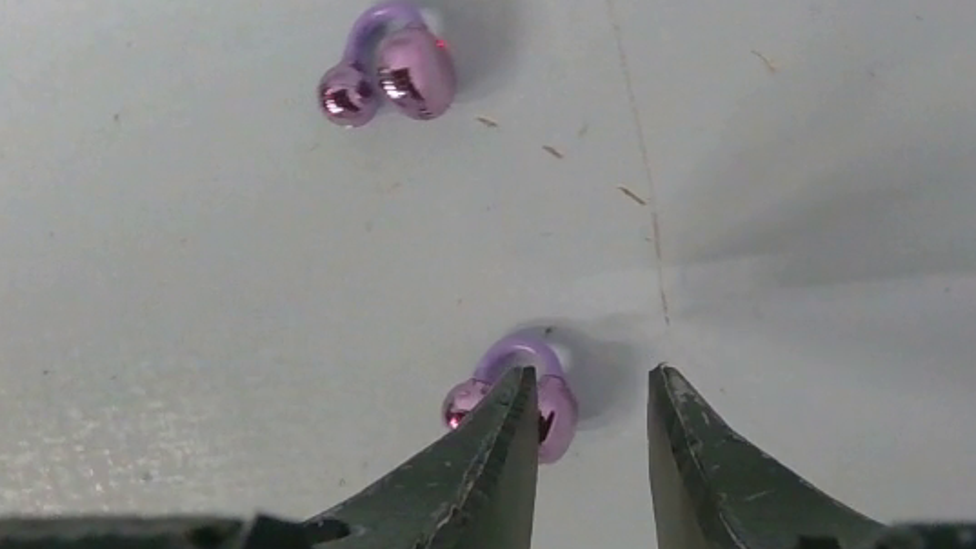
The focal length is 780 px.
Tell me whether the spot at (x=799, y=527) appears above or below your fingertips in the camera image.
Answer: below
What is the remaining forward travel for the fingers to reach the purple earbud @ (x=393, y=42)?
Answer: ~2.1 inches
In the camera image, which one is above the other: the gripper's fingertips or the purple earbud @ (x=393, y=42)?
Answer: the purple earbud @ (x=393, y=42)
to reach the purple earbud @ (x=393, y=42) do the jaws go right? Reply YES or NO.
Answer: NO
